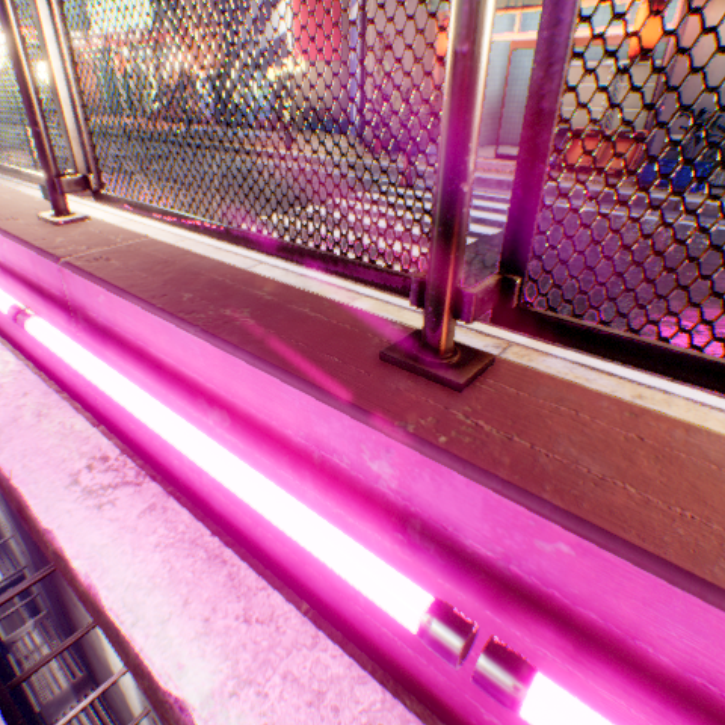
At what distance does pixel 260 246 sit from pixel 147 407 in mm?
794

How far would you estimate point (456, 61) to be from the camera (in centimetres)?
99

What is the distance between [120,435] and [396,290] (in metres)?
1.78

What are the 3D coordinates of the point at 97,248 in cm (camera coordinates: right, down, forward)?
(-131, -56, 227)

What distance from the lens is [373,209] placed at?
26.6 ft

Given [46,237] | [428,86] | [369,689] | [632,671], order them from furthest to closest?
1. [428,86]
2. [46,237]
3. [369,689]
4. [632,671]

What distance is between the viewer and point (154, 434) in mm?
2156

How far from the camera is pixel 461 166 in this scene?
1092 mm

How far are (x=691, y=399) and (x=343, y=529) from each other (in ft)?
10.1

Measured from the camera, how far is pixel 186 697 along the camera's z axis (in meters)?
1.34

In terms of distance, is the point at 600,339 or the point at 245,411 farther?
the point at 245,411

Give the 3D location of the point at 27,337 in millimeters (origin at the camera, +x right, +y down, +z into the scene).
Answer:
(-2171, -162, 2982)

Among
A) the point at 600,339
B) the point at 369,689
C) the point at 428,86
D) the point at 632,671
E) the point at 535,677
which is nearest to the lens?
the point at 535,677

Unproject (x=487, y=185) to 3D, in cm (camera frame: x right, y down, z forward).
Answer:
(243, -352, 960)

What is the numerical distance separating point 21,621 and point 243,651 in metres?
8.90

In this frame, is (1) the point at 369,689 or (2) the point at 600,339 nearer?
(2) the point at 600,339

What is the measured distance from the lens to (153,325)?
1731mm

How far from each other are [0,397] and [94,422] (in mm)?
485

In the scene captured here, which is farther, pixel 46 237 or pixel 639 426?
pixel 46 237

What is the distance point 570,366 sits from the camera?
3397mm

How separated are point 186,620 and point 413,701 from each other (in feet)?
2.45

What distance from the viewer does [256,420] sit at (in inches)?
59.9

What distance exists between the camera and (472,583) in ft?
3.85
